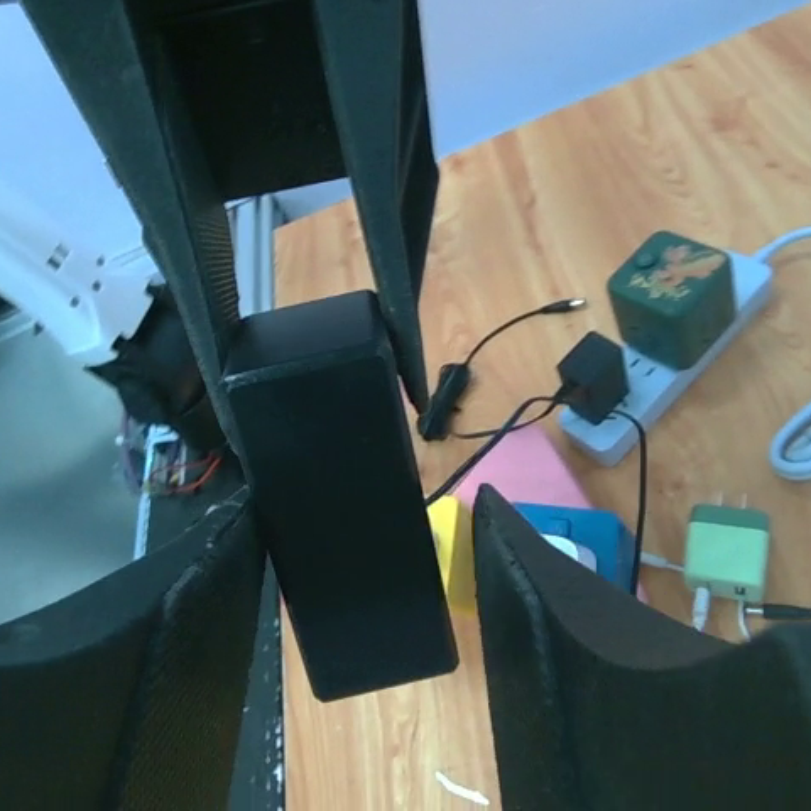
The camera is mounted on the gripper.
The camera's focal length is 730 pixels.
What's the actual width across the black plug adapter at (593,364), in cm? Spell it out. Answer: five centimetres
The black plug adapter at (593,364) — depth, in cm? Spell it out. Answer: forty-three centimetres
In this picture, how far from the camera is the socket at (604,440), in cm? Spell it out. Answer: forty-six centimetres
